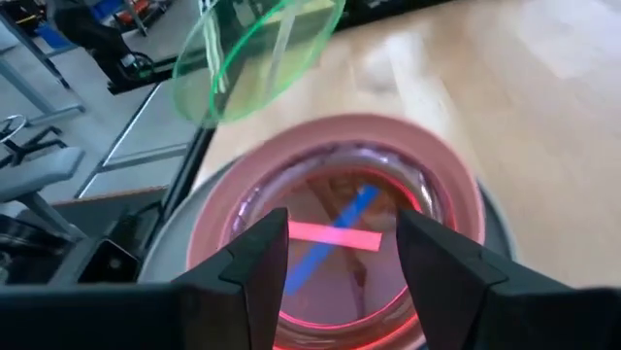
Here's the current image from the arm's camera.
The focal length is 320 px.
Q: whats closer to the camera the spot at pixel (51, 107) or the spot at pixel (445, 115)
A: The spot at pixel (445, 115)
Q: Report the depth value at the spot at pixel (89, 295).
A: 36 millimeters
Q: Please tell me whether the spot at pixel (315, 173) or the spot at pixel (134, 36) is farther from the camera.
A: The spot at pixel (134, 36)
Q: How far does the camera sit from the spot at pixel (375, 202)?
A: 214 millimeters
Q: I want to know how far the spot at pixel (152, 174) is from the camera.
A: 1934 millimeters
